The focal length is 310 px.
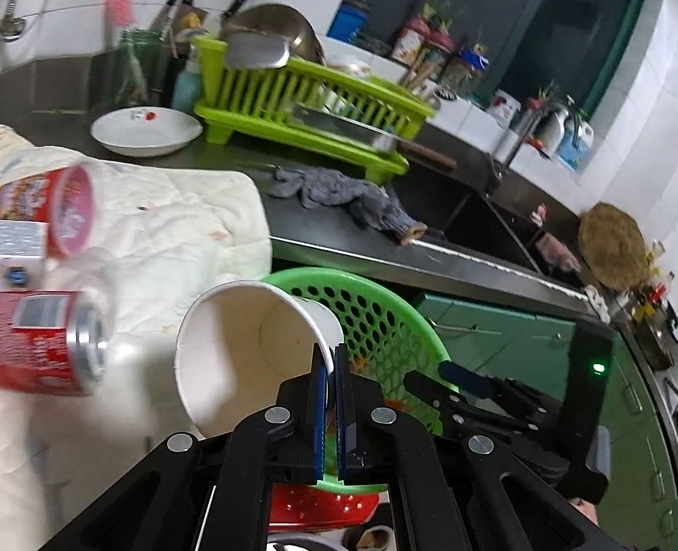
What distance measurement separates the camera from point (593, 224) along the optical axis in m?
1.01

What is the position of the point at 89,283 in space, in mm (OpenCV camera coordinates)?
(-209, 7, 203)

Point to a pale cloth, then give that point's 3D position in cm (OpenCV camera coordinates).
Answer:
(187, 219), at (-15.7, -5.8, 29.6)

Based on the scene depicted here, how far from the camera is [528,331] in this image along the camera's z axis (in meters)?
0.64

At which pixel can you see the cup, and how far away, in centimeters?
(247,346), 15.7 centimeters

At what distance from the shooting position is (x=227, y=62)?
338 mm

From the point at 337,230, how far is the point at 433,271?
15.4cm

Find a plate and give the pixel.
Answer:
(145, 132)

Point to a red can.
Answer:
(24,342)

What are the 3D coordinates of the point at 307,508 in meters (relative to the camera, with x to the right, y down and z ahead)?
(-0.047, 0.361, 0.386)

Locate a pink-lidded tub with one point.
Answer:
[49,210]

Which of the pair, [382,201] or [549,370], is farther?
[549,370]

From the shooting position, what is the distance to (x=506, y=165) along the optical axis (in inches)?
32.33

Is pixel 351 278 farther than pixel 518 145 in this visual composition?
No

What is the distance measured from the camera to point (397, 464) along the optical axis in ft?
0.21

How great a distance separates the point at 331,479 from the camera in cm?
21.8

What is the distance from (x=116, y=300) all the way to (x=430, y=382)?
0.837ft

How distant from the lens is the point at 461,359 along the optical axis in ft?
2.16

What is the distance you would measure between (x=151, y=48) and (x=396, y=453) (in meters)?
0.74

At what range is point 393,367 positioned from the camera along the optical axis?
430mm

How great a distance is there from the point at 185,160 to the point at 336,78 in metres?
0.26

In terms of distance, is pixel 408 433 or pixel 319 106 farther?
pixel 319 106
